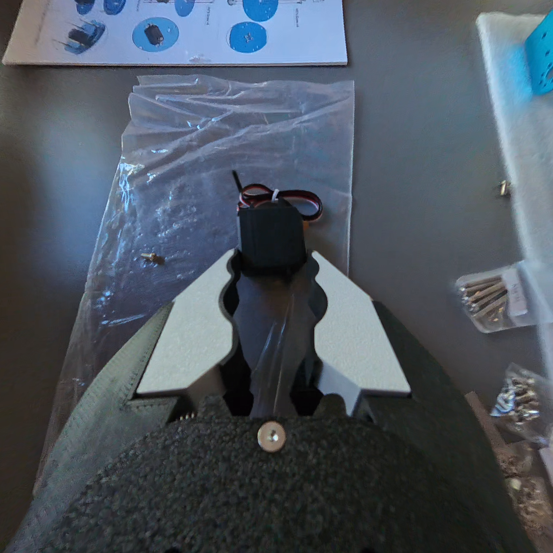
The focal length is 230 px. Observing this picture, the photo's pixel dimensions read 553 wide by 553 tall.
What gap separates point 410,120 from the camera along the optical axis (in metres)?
0.185

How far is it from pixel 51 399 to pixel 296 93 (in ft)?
0.904

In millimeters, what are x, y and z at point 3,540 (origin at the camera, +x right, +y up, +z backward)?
(-147, -143, -125)

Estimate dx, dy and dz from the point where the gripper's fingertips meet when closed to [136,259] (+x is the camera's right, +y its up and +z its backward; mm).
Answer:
(-96, -3, -8)

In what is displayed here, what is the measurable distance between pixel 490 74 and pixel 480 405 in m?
0.254

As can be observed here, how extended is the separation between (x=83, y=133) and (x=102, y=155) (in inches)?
1.05

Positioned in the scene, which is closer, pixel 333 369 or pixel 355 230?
pixel 333 369

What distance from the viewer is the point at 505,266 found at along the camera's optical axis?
0.523 ft

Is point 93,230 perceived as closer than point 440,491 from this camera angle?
No

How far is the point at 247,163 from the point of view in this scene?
17.6cm

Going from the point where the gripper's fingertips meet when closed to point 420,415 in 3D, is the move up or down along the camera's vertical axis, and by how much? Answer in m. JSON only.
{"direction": "down", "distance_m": 0.049}

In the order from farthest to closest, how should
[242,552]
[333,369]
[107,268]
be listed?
[107,268]
[333,369]
[242,552]

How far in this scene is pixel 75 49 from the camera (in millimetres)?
197

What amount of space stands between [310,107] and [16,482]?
312mm

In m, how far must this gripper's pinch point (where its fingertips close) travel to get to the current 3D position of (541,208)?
0.193

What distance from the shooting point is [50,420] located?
13.8cm

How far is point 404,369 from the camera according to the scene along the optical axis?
0.220 ft

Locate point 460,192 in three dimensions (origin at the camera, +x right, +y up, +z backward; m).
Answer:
(0.136, 0.062, -0.171)

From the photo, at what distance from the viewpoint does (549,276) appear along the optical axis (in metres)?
0.155

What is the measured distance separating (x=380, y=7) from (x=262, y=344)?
0.311m

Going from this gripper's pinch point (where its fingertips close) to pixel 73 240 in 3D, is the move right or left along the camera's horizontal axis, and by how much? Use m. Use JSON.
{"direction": "left", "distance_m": 0.141}

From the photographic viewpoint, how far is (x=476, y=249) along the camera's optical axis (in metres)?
0.162

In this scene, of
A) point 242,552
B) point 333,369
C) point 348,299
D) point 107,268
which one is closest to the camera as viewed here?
point 242,552

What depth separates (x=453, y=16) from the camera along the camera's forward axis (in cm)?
20.7

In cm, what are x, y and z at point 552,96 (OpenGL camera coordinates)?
(22.0, 14.3, -18.5)

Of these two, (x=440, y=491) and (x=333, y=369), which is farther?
(x=333, y=369)

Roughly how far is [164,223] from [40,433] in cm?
14.6
